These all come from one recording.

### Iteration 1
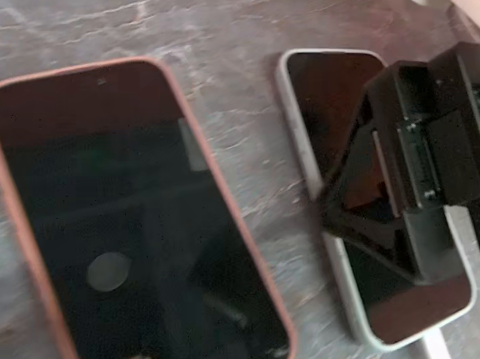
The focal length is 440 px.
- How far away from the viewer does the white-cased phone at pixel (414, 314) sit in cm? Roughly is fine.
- approximately 22 cm
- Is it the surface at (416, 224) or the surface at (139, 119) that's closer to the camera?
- the surface at (416, 224)
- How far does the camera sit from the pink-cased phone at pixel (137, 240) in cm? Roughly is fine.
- approximately 20 cm

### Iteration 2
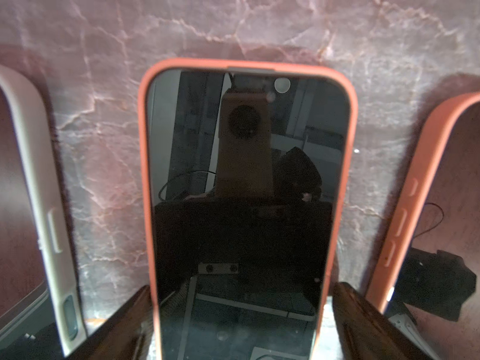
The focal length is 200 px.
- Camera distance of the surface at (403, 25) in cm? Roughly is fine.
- approximately 7 cm
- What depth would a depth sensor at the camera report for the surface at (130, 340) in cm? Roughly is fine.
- approximately 8 cm
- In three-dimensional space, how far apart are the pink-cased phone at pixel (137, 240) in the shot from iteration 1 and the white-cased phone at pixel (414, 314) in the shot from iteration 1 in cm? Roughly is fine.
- approximately 13 cm
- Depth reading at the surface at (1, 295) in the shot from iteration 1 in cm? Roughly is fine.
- approximately 19 cm
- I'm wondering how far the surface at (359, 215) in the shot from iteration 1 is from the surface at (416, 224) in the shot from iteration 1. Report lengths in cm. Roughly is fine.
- approximately 5 cm
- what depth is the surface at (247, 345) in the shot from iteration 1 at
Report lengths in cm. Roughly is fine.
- approximately 19 cm
